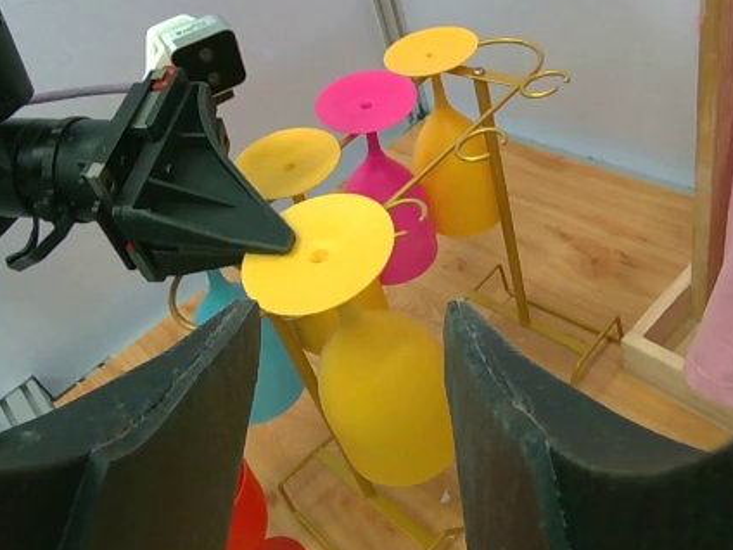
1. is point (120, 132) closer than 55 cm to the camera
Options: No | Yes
Yes
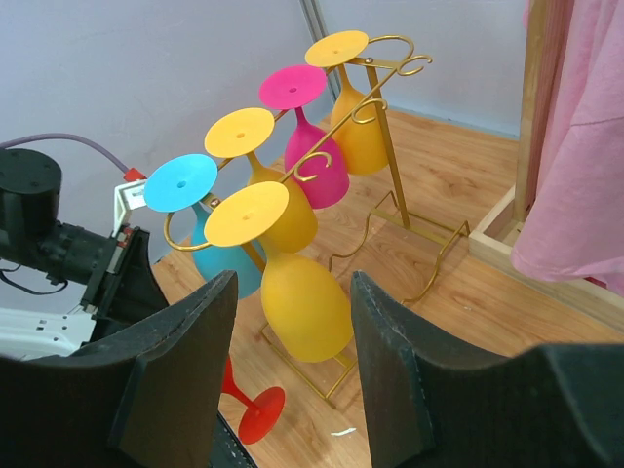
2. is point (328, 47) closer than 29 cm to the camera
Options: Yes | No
No
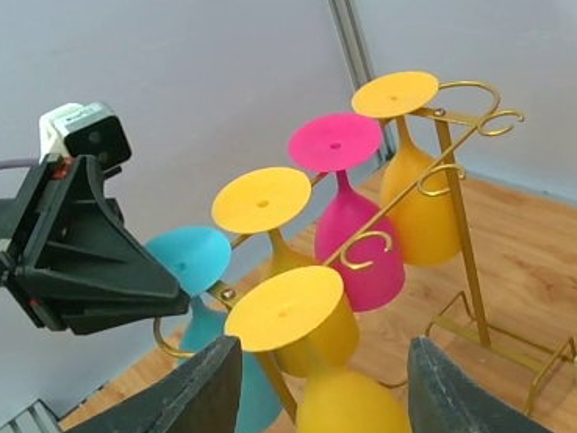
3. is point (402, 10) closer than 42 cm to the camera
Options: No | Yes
No
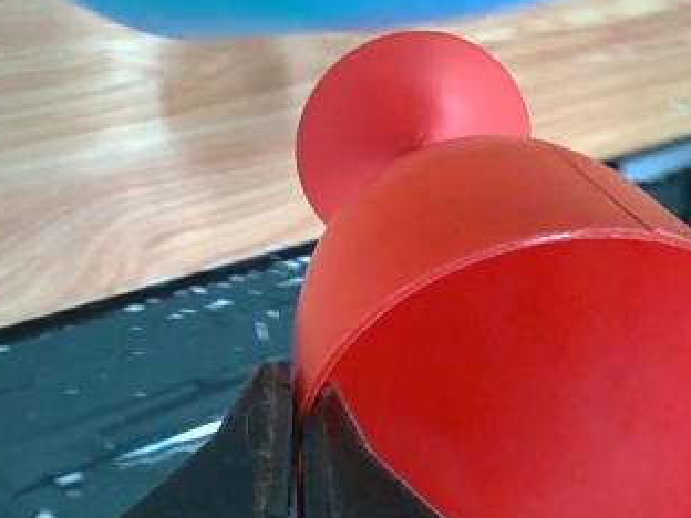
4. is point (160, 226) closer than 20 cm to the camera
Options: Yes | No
No
